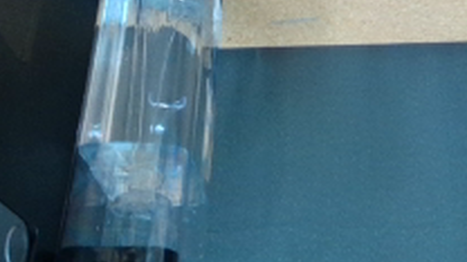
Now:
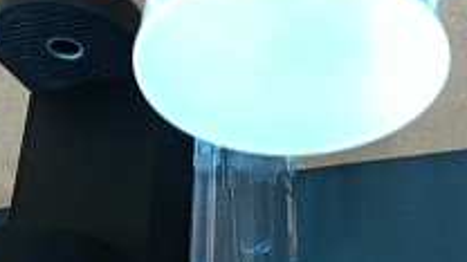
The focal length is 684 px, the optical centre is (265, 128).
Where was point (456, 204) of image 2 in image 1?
[389, 99]
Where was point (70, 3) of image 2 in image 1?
out of view
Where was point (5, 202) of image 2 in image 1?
out of view
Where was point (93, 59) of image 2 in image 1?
out of view
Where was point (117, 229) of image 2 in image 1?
out of view
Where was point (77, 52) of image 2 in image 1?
out of view
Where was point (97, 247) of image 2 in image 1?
out of view
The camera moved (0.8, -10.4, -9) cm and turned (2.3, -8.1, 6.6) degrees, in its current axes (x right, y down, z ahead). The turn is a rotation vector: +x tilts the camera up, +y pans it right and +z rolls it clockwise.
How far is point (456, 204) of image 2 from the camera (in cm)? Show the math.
Match in image 1: (389, 99)
Lens distortion: small
Without the rotation = (389, 99) rotated by (-2.3, 8.1, -6.6) degrees = (489, 106)
Shift in y = 106 - 204 = -98 px
Pixels from centre = 106 - 128 = -22 px
Depth = (focal length * move down - pixels from centre * move ahead) / shift = (684 * (-10.4) - (-22) * (-9)) / (-98) = (-7113.6 - 198) / (-98) = -7311.6 / (-98) = 74.6 cm
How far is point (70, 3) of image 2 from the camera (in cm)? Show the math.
Match in image 1: out of view, so can't triangulate
Estimated depth ~ 49.3 cm
